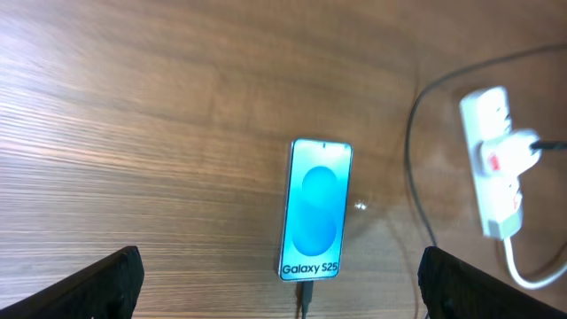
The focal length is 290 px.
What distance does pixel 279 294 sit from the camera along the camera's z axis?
299 mm

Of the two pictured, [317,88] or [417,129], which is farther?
[417,129]

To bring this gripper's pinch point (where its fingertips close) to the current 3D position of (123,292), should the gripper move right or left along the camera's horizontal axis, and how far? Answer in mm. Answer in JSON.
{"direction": "left", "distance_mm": 46}

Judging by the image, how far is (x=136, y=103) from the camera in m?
0.240

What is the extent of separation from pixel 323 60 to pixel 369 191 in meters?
0.156

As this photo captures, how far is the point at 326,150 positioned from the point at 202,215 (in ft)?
0.454

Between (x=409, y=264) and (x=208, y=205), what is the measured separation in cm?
26.6

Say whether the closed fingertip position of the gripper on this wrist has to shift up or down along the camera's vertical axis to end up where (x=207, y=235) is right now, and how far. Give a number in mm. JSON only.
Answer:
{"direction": "down", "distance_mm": 36}

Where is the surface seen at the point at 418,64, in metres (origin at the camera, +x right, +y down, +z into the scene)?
(0.165, -0.118, 0.349)

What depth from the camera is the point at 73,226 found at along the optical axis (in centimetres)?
22.8

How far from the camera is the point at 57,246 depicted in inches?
8.87

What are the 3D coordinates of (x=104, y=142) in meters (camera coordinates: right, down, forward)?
(-0.146, -0.015, 0.233)

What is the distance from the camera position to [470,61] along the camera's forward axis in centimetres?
38.2

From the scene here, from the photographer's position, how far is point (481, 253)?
415 millimetres

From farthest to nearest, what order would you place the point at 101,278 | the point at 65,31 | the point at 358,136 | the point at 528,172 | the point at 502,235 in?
the point at 528,172, the point at 502,235, the point at 358,136, the point at 65,31, the point at 101,278

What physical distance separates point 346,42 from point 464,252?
0.331 m

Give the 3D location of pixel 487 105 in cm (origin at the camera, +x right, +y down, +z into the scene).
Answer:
(25.9, -7.0, 36.1)

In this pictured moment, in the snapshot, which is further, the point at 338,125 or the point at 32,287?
the point at 338,125

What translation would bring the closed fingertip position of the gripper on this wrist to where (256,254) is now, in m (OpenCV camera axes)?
(-0.027, 0.061, 0.192)

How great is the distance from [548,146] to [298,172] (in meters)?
0.298

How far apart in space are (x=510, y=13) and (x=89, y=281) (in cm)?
55.5

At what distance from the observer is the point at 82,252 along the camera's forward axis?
232mm

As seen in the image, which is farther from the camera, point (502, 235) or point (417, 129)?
point (502, 235)

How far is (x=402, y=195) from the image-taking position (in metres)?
0.352

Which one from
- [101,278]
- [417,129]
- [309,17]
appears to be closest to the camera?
[101,278]

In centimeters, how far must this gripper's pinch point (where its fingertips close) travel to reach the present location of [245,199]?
18.8

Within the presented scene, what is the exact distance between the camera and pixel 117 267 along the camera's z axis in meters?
0.081
